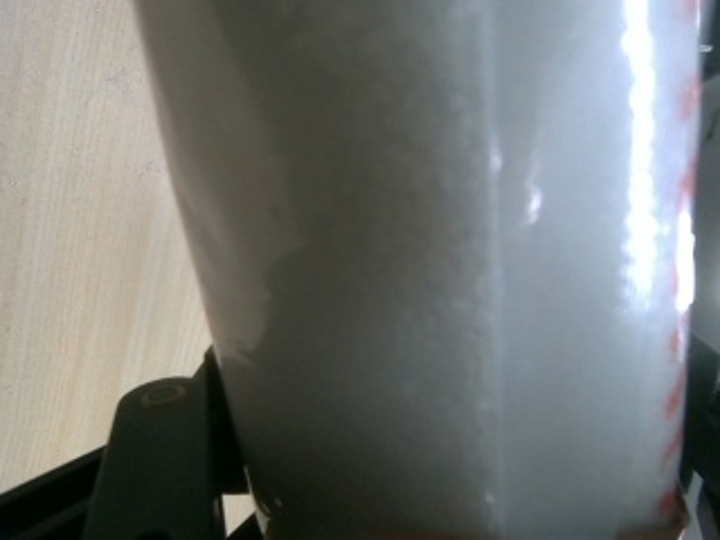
Tell me if point 77,284 is nearer to the camera than 11 centimetres.
a. No
b. Yes
a. No
What depth would a depth sensor at the camera report for point 309,156?
a. 11 centimetres
b. 5 centimetres
b. 5 centimetres
Range to point 500,491?
a. 4 centimetres
b. 6 centimetres
b. 6 centimetres
